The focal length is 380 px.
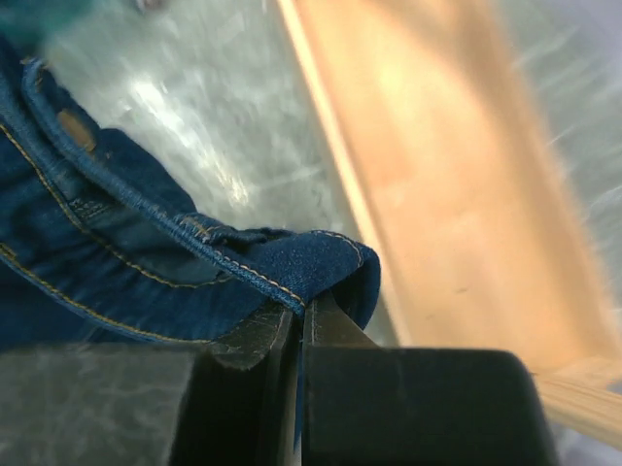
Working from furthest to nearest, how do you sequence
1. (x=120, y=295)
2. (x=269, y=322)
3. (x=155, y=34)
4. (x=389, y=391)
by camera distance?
(x=155, y=34), (x=120, y=295), (x=269, y=322), (x=389, y=391)

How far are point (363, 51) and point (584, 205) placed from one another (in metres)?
0.327

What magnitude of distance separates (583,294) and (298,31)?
0.416 metres

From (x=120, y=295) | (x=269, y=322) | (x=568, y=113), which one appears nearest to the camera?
(x=269, y=322)

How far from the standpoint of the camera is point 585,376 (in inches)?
15.55

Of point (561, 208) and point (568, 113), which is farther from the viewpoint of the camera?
point (568, 113)

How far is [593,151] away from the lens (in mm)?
475

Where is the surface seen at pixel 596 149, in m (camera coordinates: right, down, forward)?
(0.350, -0.103, 0.476)

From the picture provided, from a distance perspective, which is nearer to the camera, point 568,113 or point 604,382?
point 604,382

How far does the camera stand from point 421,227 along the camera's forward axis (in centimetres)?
42.6

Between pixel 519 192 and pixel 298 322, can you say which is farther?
pixel 519 192

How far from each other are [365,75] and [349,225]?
0.178 metres

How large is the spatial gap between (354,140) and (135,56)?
0.256 m

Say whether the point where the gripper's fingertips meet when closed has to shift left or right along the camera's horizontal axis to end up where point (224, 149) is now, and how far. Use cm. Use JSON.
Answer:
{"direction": "left", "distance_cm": 9.6}

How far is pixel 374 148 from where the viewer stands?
1.415 ft

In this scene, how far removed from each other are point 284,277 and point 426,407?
91mm

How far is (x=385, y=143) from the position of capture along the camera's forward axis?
0.434 meters

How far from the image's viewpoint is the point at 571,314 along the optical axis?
0.434 m

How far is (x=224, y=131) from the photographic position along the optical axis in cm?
41.5

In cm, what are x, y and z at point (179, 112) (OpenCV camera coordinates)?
(-15.1, -12.9, 41.2)

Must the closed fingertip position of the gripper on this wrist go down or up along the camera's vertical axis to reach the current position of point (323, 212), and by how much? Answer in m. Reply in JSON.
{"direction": "up", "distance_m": 0.040}

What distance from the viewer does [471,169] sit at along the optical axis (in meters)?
0.443

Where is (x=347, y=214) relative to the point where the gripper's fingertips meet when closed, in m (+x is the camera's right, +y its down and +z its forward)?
(0.036, -0.037, 0.264)

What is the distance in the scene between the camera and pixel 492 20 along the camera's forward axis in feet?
1.382

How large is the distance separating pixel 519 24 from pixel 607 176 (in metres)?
0.223

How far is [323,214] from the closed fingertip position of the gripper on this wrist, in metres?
0.272

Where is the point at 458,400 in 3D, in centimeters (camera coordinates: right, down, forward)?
(1.1, 1.4, 3.1)
